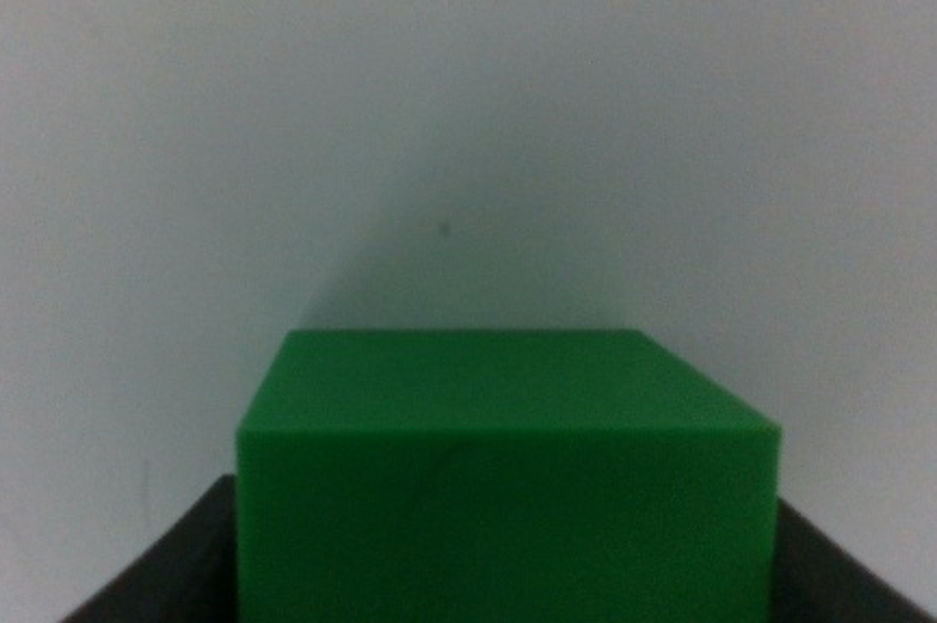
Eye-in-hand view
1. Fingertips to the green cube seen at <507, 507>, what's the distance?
1.0 in
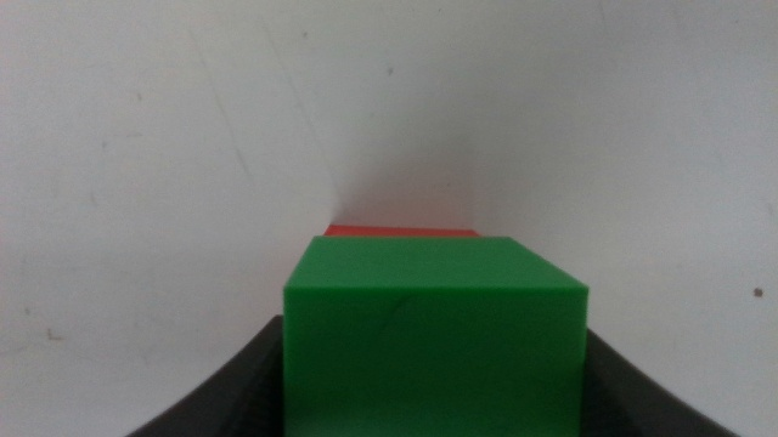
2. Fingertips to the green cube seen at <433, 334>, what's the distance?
0.9 in
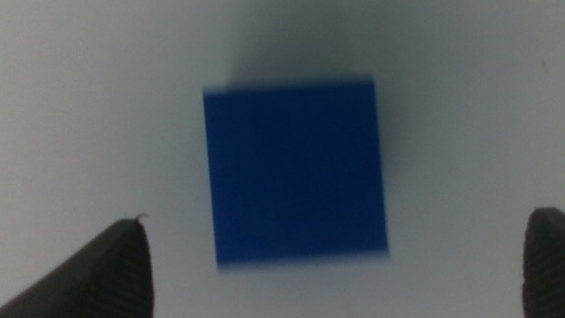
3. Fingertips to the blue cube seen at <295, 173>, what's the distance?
2.5 in
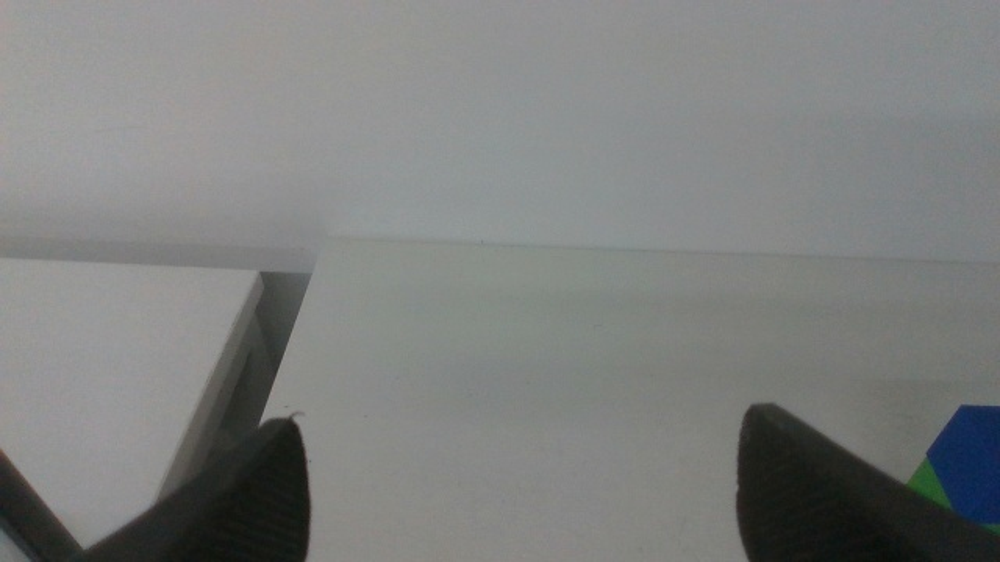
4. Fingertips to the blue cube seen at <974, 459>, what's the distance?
15.8 in
